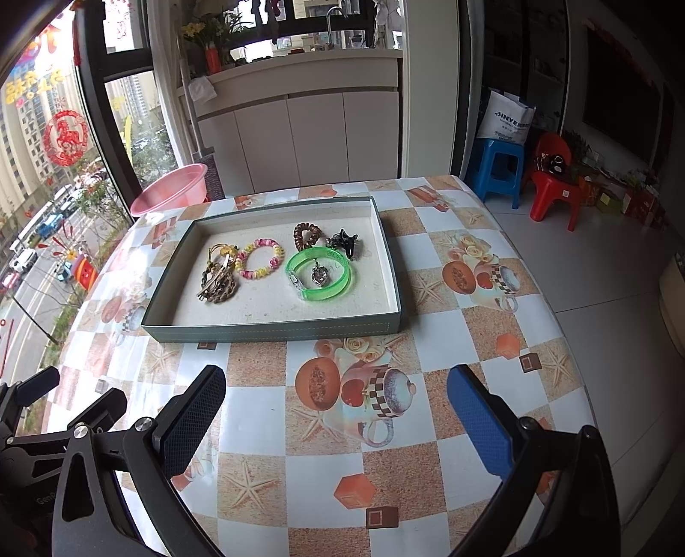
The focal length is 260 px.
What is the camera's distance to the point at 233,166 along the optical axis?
133.1 cm

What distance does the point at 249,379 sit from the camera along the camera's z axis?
238mm

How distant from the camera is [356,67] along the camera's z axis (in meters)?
0.93

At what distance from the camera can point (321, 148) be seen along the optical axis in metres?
1.30

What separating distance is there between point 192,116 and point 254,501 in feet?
5.04

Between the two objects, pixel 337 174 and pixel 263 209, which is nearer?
pixel 263 209

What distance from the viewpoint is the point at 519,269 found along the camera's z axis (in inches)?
11.52

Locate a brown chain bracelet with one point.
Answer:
(216, 285)

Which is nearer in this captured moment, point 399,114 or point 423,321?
point 423,321

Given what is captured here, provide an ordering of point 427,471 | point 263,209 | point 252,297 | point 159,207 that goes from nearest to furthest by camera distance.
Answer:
point 427,471, point 252,297, point 263,209, point 159,207

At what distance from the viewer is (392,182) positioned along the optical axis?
47.3cm

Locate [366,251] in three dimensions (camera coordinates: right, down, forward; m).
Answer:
(0.040, -0.054, 0.337)

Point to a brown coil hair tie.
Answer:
[307, 236]

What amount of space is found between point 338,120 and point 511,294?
129.0 cm

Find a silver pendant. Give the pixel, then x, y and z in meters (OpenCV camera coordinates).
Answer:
[319,277], at (-0.019, -0.018, 0.309)

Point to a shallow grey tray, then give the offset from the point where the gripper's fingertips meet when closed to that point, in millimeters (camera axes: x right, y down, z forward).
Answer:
(274, 331), offset (-60, 1, 118)

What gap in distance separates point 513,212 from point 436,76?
0.97m

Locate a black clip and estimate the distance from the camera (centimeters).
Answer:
[345, 243], 32.8 centimeters

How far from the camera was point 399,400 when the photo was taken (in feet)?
0.70

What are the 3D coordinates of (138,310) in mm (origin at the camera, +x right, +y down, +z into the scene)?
(-288, 26, 306)

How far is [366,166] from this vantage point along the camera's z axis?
138.9 cm

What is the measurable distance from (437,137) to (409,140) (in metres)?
0.15
